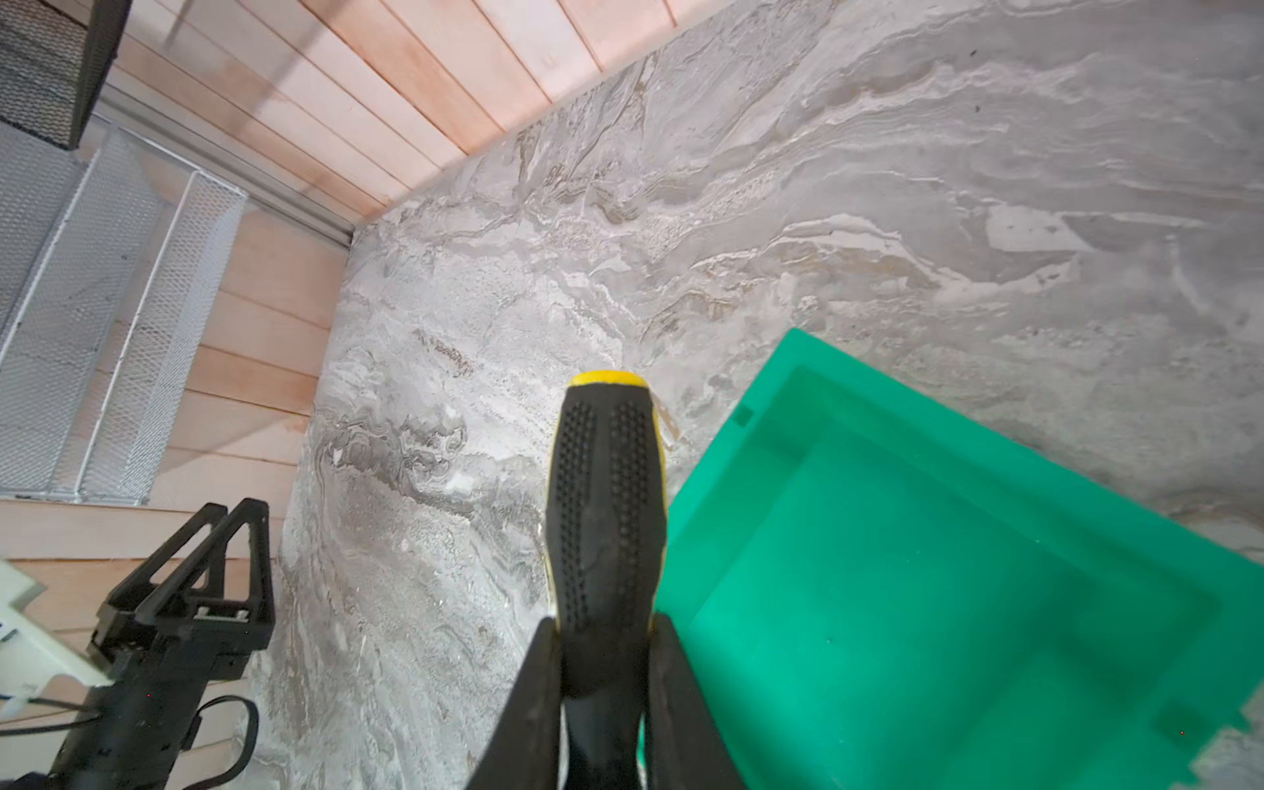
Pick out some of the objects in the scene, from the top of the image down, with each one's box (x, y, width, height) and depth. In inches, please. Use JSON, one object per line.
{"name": "metal mesh basket", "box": [77, 173, 167, 328], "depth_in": 15.8}
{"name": "green plastic bin", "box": [658, 330, 606, 460], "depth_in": 7.5}

